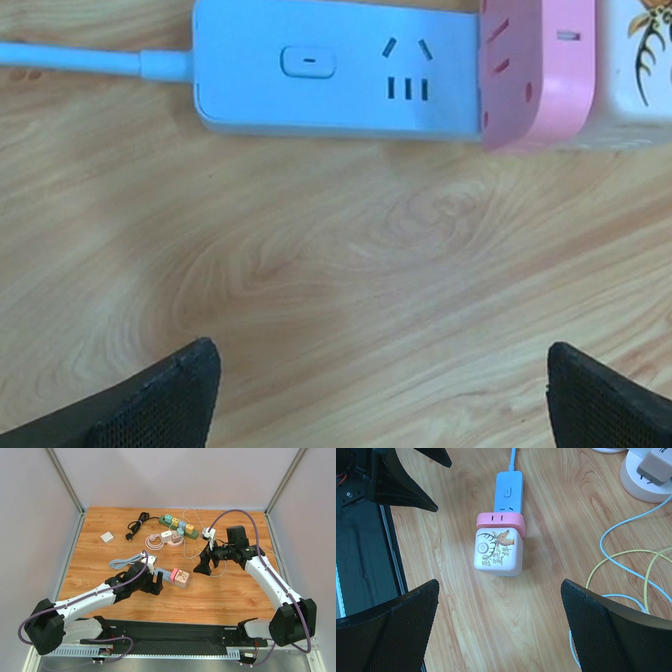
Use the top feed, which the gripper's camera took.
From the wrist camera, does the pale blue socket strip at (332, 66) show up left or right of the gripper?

left

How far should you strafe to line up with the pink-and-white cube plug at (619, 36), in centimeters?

right: 7

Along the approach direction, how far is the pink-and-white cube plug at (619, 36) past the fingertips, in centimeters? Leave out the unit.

8

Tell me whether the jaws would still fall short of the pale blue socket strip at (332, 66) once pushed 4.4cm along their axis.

yes

